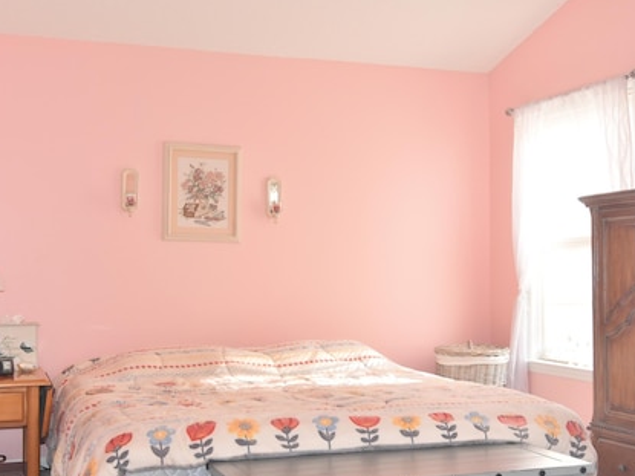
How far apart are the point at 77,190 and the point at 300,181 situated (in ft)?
4.32

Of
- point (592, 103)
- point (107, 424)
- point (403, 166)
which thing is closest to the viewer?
point (107, 424)

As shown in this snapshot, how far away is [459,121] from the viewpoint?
18.4ft

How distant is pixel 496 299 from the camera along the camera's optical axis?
553 centimetres

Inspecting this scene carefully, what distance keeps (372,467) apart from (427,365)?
276 centimetres

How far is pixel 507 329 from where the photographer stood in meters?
5.41

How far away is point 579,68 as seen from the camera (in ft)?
15.9

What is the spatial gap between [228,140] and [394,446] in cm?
250

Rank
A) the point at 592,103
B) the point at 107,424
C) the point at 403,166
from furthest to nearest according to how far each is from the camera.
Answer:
the point at 403,166 > the point at 592,103 > the point at 107,424

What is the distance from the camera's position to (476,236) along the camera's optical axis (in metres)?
5.61

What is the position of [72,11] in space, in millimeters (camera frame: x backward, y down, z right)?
(-4511, -1188, -1286)

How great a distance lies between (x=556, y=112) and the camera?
4.90 m

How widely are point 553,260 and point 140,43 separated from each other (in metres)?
2.67

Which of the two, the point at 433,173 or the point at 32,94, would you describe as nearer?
the point at 32,94

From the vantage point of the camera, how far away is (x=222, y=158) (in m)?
4.97

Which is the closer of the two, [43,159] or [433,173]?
[43,159]

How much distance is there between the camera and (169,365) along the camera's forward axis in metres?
4.25

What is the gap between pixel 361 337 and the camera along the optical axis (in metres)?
5.25

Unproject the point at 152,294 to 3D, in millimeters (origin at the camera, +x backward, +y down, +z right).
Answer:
(-4778, 318, -929)

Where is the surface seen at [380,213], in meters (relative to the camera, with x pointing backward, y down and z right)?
(-5.36, -0.15, 0.39)

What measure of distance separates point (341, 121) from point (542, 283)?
154 cm

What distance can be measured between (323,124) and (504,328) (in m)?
1.71
